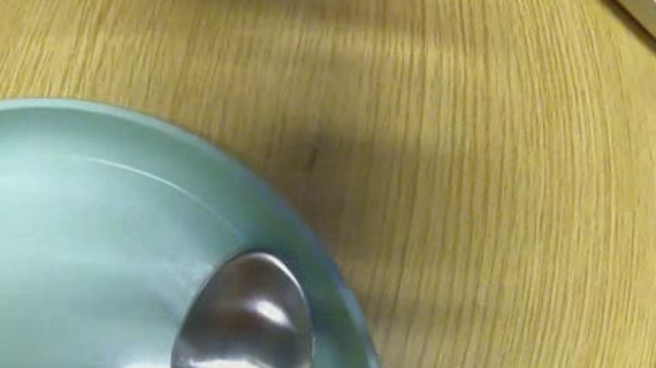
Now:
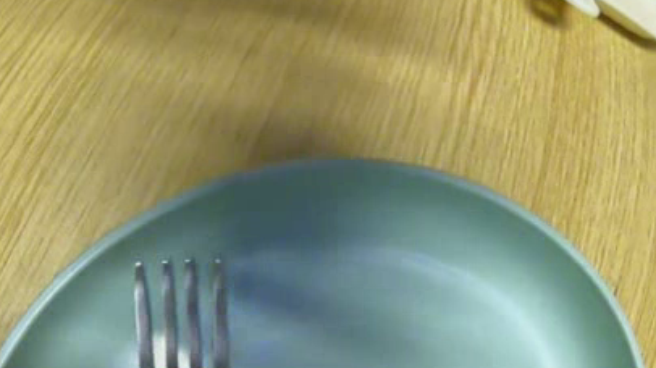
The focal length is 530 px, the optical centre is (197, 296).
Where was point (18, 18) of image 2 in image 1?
out of view
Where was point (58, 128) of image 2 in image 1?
out of view
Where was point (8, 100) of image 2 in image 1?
out of view
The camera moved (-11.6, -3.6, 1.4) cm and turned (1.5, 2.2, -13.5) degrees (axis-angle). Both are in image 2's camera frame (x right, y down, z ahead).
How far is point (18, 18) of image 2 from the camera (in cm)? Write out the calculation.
In image 1: out of view, so can't triangulate
Estimated depth ≈ 16.9 cm
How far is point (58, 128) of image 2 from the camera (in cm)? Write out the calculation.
In image 1: out of view, so can't triangulate
Estimated depth ≈ 16.3 cm
